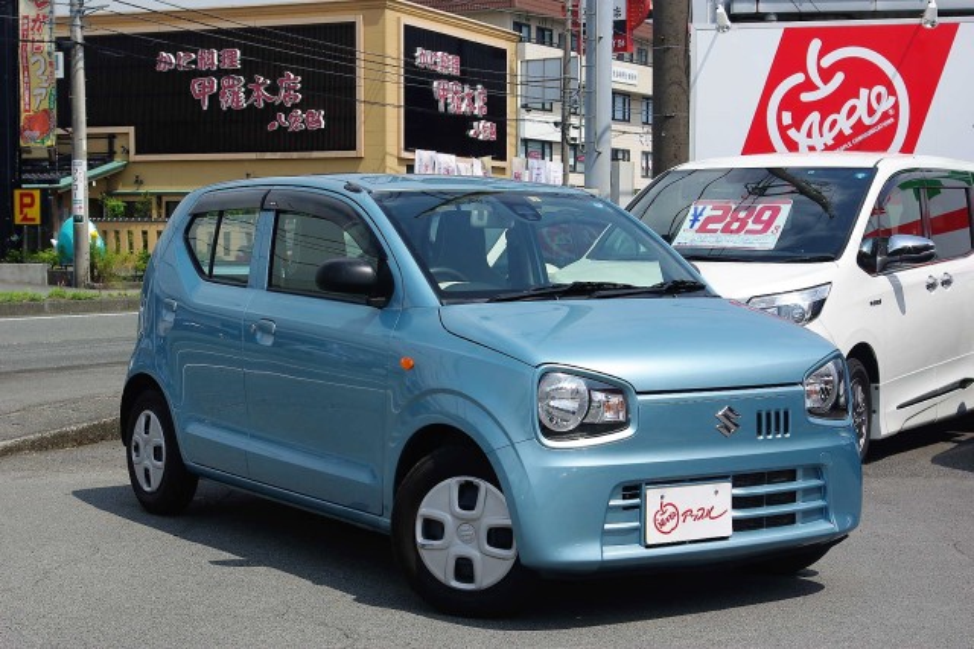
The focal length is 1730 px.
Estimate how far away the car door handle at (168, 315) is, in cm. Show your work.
Opposite edges: (171, 298), (163, 335)
Real size ≈ 15.6 cm
Size in the image = √((171 − 163)² + (335 − 298)²) = 38 px
Depth = focal length × real size / size in the image = 1730 × 15.6 / 38 = 710.2 cm
